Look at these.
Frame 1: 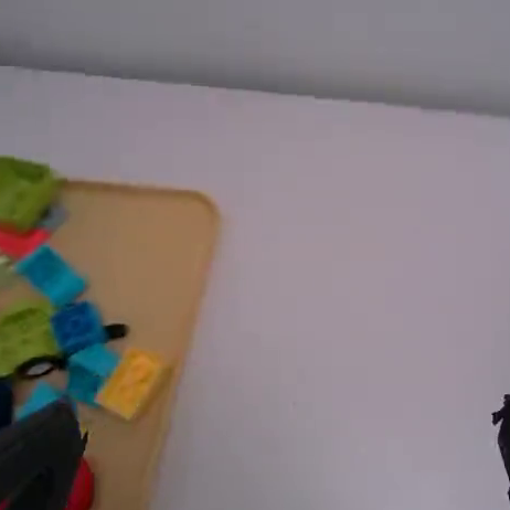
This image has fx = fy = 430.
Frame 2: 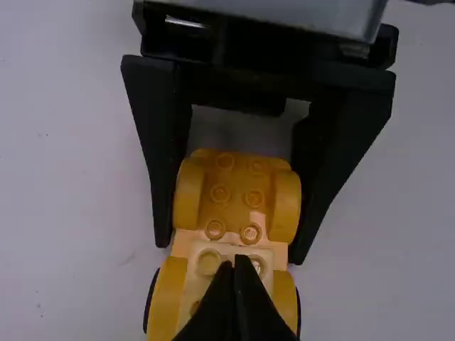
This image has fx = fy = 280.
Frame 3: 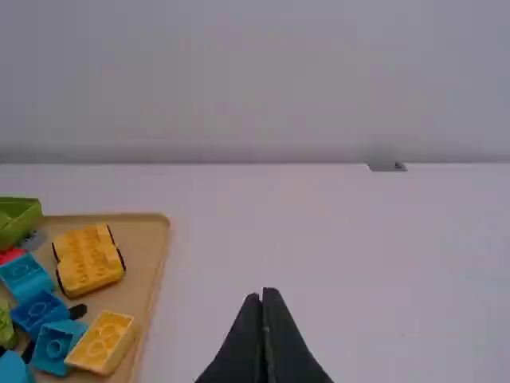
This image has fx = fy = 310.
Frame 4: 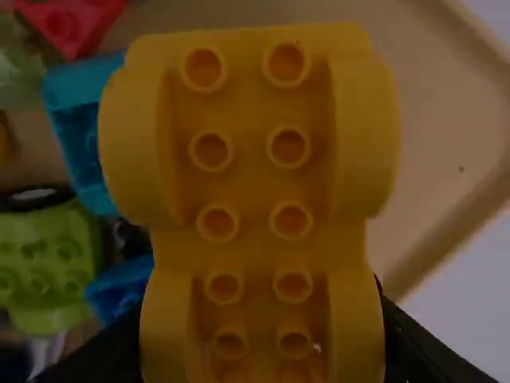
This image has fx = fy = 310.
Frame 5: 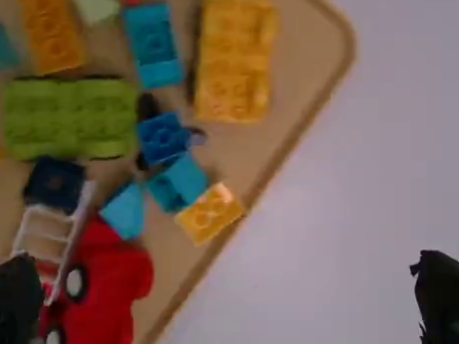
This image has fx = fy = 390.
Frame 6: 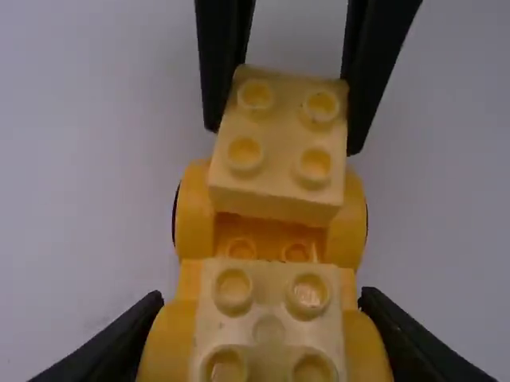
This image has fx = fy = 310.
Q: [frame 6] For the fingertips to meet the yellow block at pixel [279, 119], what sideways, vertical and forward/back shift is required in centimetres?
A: Right: 0.4 centimetres / up: 5.5 centimetres / forward: 1.0 centimetres
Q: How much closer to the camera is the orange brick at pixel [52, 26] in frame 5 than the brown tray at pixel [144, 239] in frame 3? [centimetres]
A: 11.2 centimetres
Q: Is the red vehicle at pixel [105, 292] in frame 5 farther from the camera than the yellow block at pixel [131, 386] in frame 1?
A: Nope
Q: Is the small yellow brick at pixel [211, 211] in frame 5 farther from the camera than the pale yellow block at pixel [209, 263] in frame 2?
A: Yep
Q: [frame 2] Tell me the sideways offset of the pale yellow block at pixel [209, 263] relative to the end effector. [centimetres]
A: Left: 1.0 centimetres
